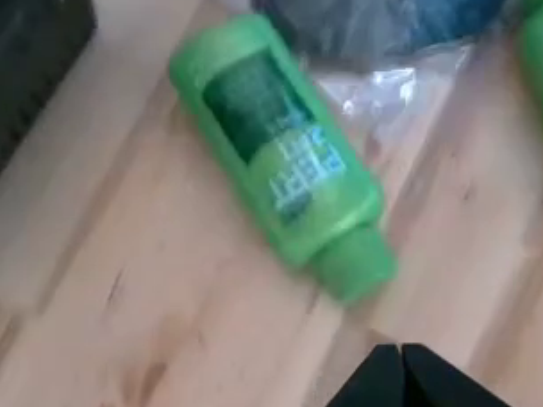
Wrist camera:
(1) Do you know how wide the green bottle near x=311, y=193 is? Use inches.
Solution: 1.5 inches
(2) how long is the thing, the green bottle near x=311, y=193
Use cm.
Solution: 9.8 centimetres
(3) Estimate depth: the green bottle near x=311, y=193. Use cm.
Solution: 17.4 centimetres
